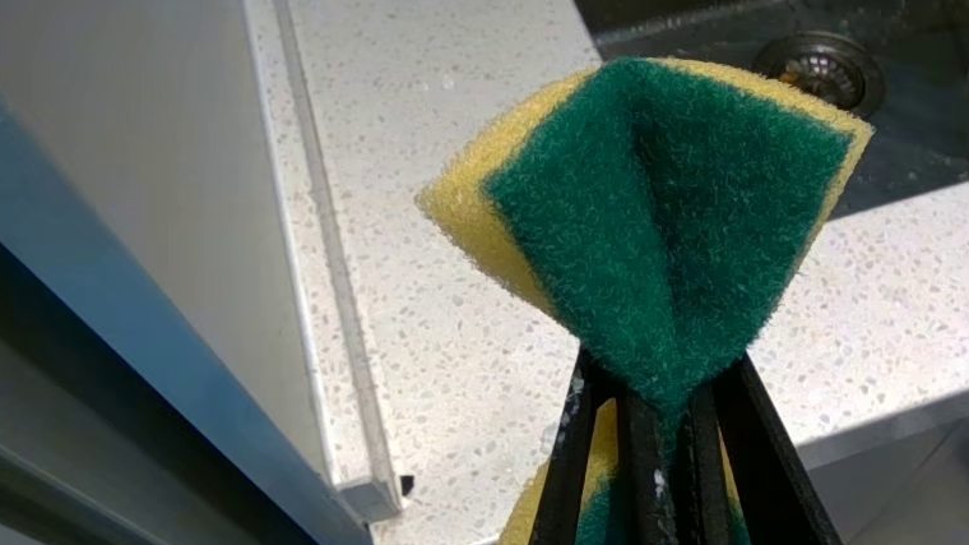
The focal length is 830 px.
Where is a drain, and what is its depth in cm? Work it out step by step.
Position in the image: (820, 61)
Endpoints: (770, 42), (884, 90)
Size in the image = sqrt((884 - 770)**2 + (90 - 42)**2) = 124 px
Real size ~ 11.4 cm
Distance from the camera = focal length * real size / size in the image = 830 * 11.4 / 124 = 76.3 cm
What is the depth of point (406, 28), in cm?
46.1
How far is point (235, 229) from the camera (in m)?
0.26
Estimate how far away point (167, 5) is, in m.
0.26
